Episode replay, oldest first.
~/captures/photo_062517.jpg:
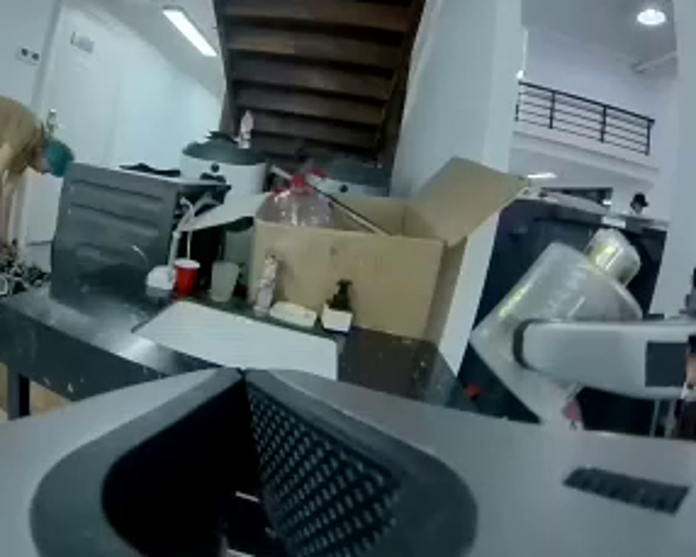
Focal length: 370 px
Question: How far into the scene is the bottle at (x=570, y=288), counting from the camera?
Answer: around 0.19 meters

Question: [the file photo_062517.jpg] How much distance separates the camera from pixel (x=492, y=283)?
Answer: around 1.44 meters

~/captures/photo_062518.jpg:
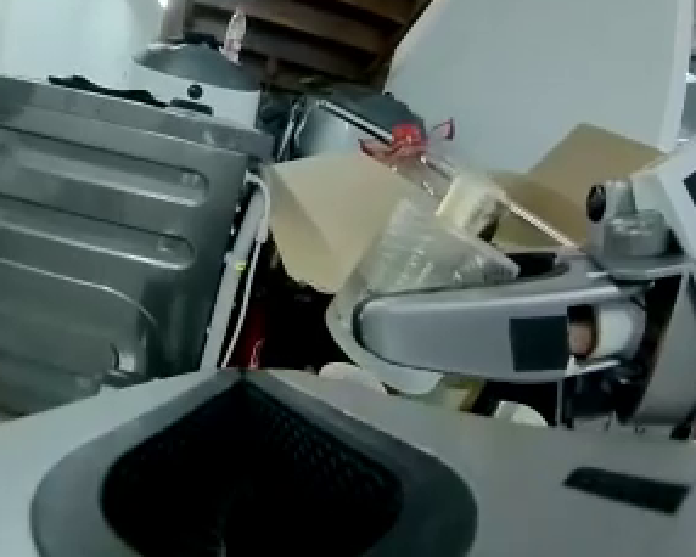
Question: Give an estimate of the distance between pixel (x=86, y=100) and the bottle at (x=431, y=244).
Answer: around 0.43 meters

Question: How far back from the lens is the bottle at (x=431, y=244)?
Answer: around 0.17 meters

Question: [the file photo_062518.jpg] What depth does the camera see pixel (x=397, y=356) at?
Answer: around 0.15 meters

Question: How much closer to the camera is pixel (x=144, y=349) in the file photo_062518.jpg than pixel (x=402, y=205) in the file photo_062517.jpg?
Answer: 1.07 meters

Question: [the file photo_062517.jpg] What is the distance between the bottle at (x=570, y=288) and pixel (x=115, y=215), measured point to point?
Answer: around 1.36 meters

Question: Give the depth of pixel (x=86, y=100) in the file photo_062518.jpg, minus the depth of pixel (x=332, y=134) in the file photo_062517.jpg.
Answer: -2.58 meters

